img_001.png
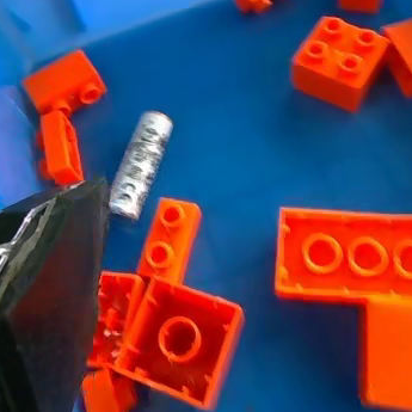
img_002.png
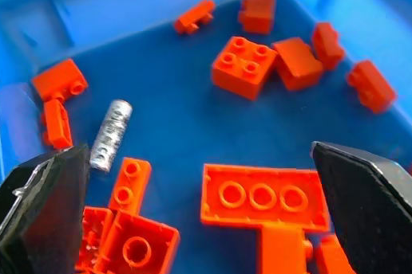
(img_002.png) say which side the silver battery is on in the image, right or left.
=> left
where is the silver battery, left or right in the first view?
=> left
